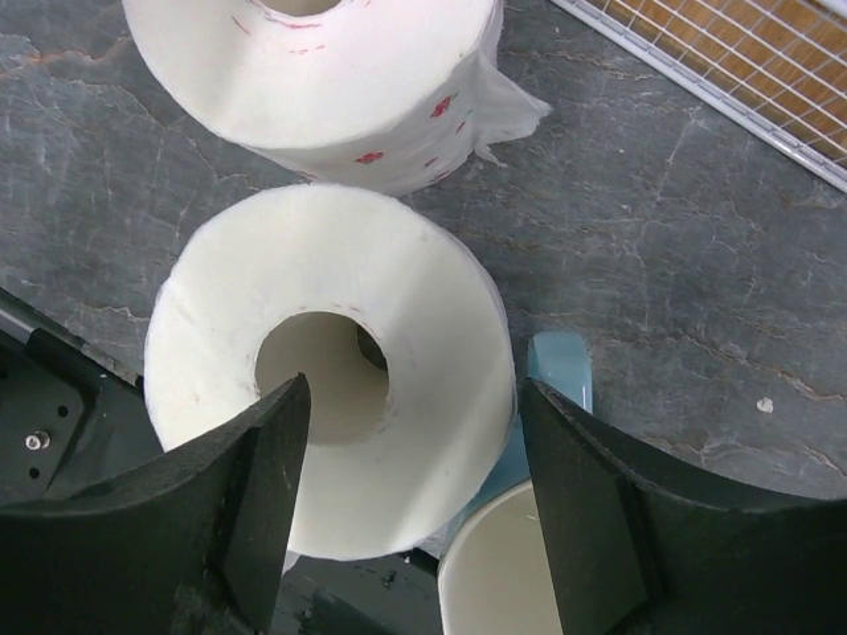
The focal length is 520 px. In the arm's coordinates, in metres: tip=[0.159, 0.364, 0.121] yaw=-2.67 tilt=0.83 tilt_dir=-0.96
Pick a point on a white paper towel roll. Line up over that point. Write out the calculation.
White paper towel roll: at (262, 300)
Where the gripper would land: (414, 390)
Gap right in the image ≈ -0.041 m
Gap up in the image ≈ 0.027 m
Image right, in the arm's axes = (cos(yaw), sin(yaw)) = (cos(-2.67), sin(-2.67)) = (-0.891, -0.454)
Image up, in the arm's axes = (-sin(yaw), cos(yaw)) = (0.454, -0.891)
Move = gap right × image right + gap up × image up = -0.041 × (-0.891, -0.454) + 0.027 × (0.454, -0.891) = (0.049, -0.005) m
Goal = tip + move = (0.159, 0.364) + (0.049, -0.005) = (0.208, 0.359) m
Length of the move = √(0.049² + (-0.005)²) = 0.049 m
Lined up to begin with (within 0.02 m)? 0.049 ≥ 0.02, so no
